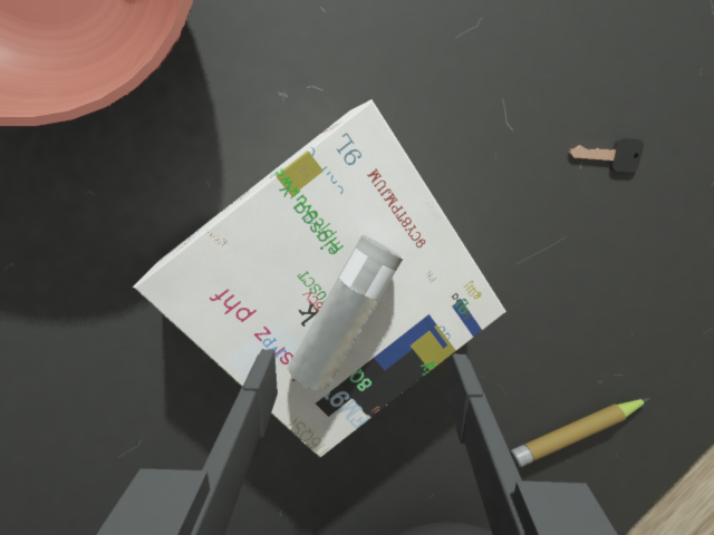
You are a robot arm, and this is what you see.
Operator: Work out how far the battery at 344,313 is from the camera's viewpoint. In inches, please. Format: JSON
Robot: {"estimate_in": 6.4}
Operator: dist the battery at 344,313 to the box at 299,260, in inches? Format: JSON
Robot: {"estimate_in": 1.3}
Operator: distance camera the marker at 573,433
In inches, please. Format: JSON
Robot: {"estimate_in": 11.5}
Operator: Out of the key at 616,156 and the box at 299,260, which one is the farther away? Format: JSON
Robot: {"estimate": "key"}
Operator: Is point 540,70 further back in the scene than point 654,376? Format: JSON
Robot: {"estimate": false}
